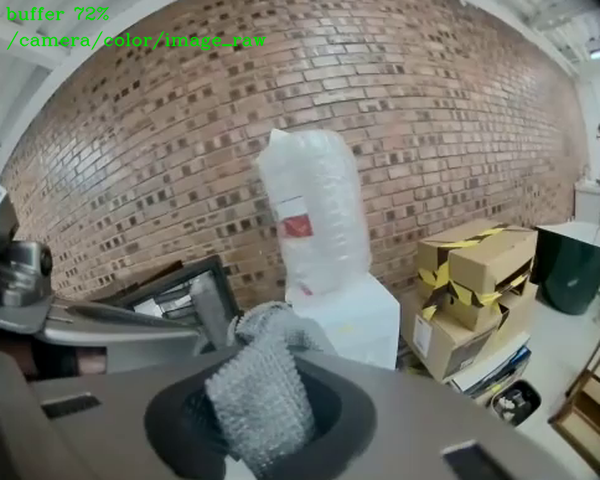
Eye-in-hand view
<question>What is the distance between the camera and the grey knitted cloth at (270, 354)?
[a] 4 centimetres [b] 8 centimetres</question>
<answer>[b]</answer>
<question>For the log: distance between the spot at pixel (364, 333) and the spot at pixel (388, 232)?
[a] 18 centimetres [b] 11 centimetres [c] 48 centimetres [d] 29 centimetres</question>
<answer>[c]</answer>
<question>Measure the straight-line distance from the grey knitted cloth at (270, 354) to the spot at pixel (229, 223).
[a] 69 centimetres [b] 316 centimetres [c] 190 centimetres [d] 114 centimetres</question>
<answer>[a]</answer>
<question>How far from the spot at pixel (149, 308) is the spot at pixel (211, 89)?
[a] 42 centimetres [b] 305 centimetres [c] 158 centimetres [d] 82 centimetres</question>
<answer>[d]</answer>
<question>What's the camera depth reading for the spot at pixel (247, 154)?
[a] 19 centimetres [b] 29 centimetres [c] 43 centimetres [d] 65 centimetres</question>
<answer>[d]</answer>
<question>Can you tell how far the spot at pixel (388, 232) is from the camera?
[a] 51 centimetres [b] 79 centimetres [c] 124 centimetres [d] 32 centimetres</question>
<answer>[b]</answer>
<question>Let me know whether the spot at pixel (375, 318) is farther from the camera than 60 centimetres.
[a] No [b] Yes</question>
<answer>[a]</answer>
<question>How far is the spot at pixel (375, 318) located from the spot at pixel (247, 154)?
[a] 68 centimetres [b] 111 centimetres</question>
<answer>[a]</answer>
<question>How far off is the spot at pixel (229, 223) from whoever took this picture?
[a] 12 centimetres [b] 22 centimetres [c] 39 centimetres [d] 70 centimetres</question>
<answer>[d]</answer>
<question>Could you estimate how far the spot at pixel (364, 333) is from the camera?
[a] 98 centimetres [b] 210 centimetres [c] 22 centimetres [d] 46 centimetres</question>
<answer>[d]</answer>
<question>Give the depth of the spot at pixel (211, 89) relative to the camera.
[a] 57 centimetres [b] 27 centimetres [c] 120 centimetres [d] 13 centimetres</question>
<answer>[a]</answer>
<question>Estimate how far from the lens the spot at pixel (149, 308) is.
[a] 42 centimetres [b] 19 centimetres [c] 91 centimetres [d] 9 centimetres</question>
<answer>[a]</answer>
